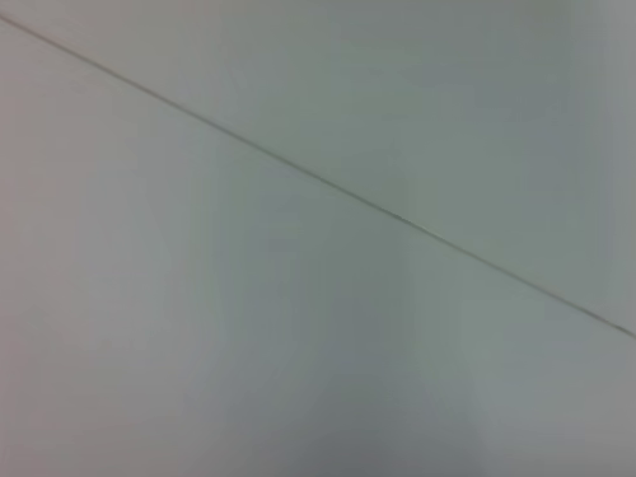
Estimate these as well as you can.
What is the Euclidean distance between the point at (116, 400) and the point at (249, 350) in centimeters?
5.8
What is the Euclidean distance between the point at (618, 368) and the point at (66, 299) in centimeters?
32.5
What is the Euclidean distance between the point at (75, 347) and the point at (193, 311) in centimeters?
4.8
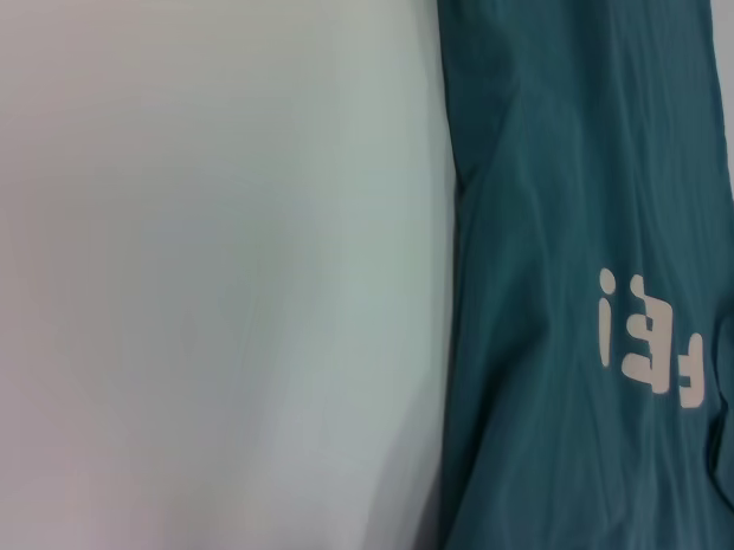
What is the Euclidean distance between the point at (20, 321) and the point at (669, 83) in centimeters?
52.9
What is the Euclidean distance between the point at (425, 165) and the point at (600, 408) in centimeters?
14.7
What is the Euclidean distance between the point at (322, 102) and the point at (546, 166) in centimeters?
11.6
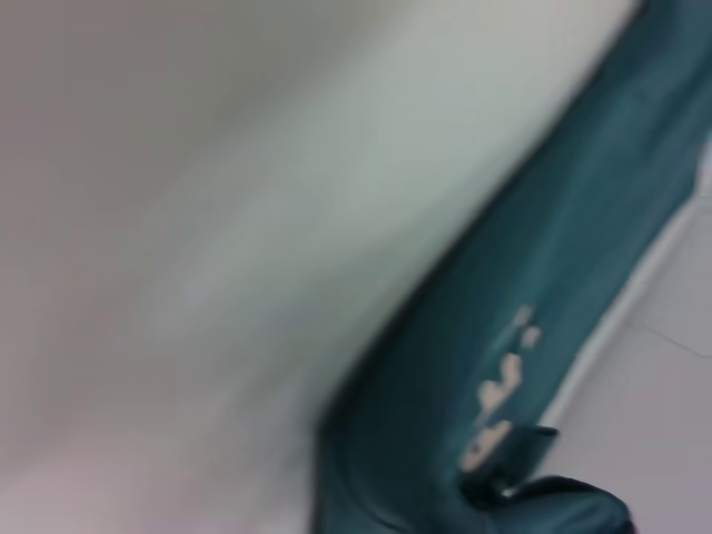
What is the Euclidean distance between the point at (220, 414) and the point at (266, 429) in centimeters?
2.8
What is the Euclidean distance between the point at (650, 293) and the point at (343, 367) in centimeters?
109.3
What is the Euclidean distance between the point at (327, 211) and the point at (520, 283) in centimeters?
11.2
